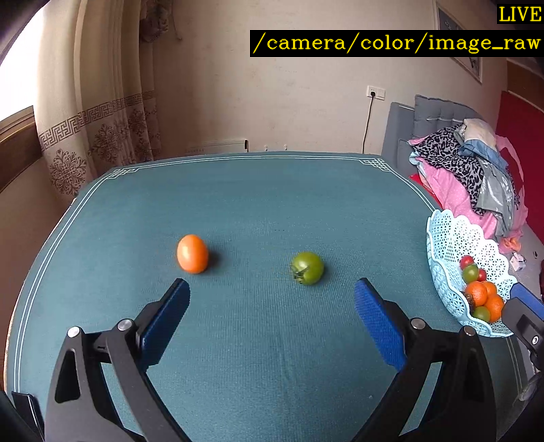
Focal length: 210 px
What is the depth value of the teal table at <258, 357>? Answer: 156 millimetres.
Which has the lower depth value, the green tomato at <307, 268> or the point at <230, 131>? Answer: The green tomato at <307, 268>.
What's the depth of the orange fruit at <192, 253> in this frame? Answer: 206 millimetres.
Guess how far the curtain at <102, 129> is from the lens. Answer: 469 millimetres.
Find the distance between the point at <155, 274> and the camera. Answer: 211 millimetres.
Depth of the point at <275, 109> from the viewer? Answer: 1236 millimetres.
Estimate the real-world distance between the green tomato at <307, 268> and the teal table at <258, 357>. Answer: 97 millimetres.
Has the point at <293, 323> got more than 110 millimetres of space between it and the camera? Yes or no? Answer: Yes.
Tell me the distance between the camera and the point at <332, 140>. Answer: 1432 millimetres.
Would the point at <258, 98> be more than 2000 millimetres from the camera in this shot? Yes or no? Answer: No.
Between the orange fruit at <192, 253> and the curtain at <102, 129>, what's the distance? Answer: 635 millimetres.
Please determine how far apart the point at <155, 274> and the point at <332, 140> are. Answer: 1520 millimetres.
